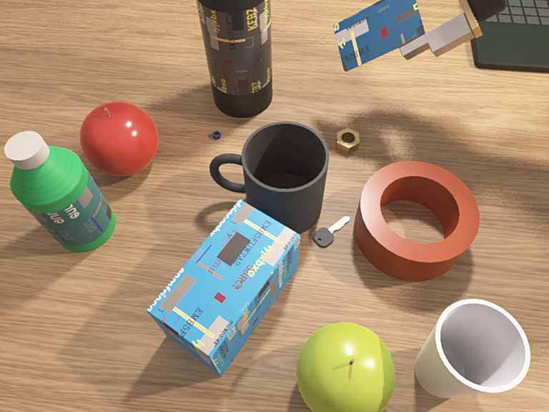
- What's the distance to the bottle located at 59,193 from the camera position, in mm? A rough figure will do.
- 391 mm
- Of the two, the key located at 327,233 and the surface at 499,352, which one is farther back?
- the key located at 327,233
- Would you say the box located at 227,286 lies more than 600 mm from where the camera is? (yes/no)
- no
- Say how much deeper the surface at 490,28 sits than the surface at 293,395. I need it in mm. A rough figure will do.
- 226 mm
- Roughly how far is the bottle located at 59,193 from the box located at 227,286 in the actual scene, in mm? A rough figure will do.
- 167 mm
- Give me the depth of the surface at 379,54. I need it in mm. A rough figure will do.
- 451 mm
